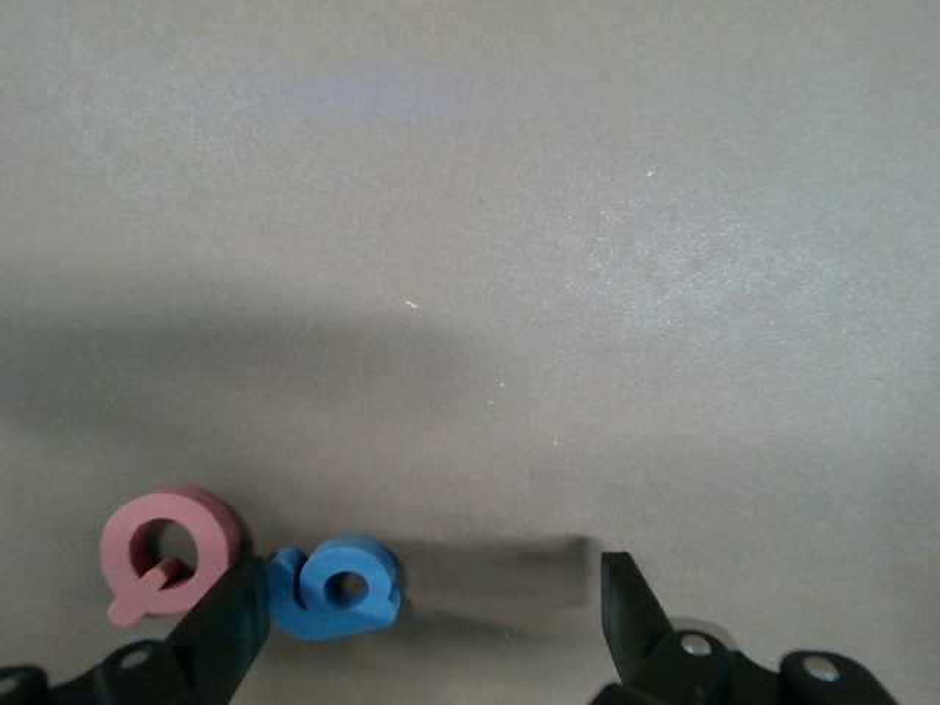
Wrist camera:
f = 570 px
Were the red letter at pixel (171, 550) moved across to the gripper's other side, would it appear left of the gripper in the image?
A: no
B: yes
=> A: no
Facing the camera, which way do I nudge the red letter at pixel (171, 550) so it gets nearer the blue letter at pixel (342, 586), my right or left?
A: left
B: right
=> A: left
